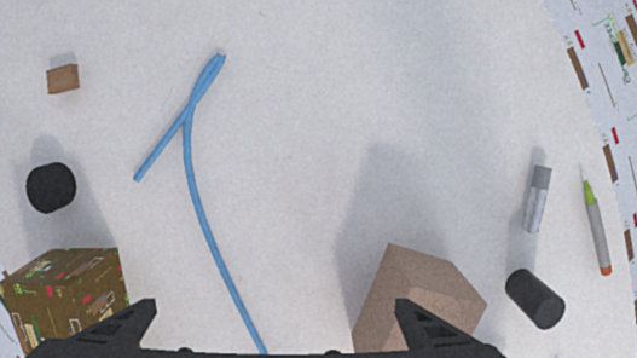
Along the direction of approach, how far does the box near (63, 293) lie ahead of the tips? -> 0.075 m
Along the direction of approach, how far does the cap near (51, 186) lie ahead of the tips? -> 0.126 m
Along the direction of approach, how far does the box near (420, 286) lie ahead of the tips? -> 0.071 m
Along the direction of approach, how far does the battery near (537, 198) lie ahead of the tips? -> 0.125 m
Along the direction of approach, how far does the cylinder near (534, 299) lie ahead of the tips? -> 0.096 m
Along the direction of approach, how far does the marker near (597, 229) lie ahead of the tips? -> 0.126 m
